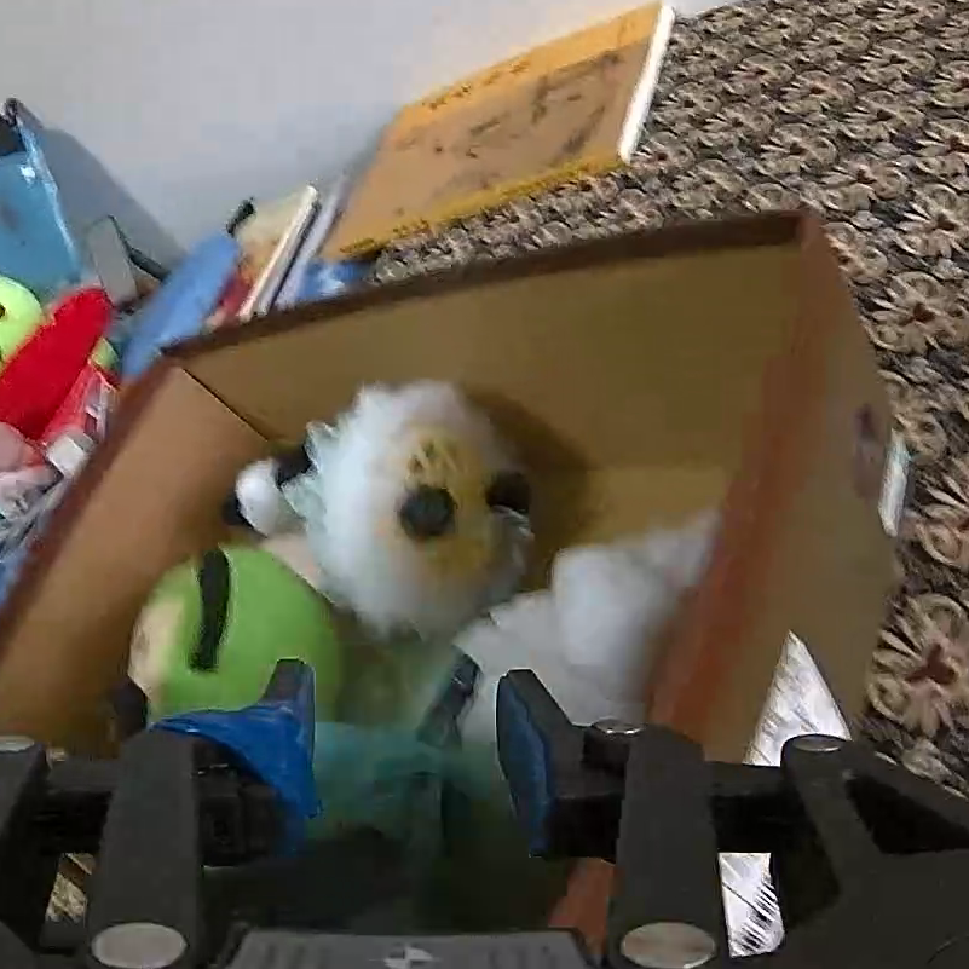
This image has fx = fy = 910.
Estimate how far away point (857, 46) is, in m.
0.405
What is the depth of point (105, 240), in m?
0.816
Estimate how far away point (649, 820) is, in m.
0.072
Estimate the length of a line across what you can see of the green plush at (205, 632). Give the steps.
Actual size: about 7.1 cm
Opposite edges: (133, 634), (336, 631)
Size in pixels = sqrt((336 - 133)^2 + (634 - 631)^2) = 203 px
